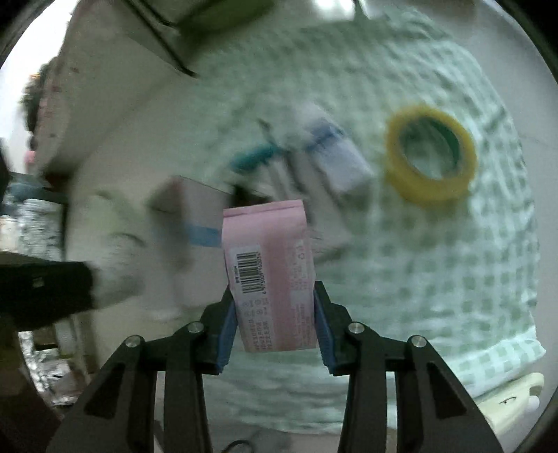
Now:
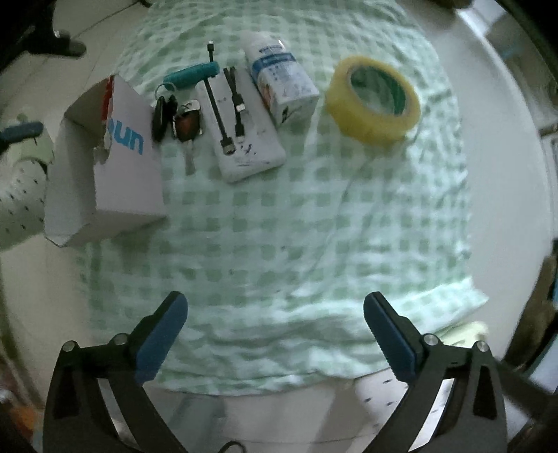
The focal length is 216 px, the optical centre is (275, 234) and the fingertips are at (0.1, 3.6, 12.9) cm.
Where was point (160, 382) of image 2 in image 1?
[237, 416]
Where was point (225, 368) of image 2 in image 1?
[295, 412]
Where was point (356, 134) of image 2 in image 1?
[417, 200]
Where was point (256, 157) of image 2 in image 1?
[325, 243]
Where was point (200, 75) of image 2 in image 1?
[259, 158]
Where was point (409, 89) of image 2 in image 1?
[462, 133]
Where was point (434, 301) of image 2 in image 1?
[491, 359]
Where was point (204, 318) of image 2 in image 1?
[281, 373]
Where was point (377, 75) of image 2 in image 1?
[429, 125]
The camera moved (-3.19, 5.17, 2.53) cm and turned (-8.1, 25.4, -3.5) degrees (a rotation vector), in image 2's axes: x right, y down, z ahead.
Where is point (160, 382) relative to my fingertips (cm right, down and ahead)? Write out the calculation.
In image 1: (237, 416)
Lens distortion: too large to triangulate
Depth by eye ≈ 21.2 cm
Right of the camera ≈ -15.6 cm
Down from the camera ≈ 20.2 cm
From the fingertips = (right, down, depth) - fingertips = (-15.6, 20.2, 21.2) - (0.1, 3.6, 12.9) = (-15.7, 16.6, 8.3) cm
Between the fingers? no
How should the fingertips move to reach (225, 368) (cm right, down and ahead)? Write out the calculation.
In image 1: (295, 412)
Lens distortion: too large to triangulate
Depth by eye ≈ 21.5 cm
Right of the camera ≈ -5.9 cm
Down from the camera ≈ 15.7 cm
From the fingertips = (right, down, depth) - fingertips = (-5.9, 15.7, 21.5) - (0.1, 3.6, 12.9) = (-6.0, 12.1, 8.6) cm
Between the fingers? no
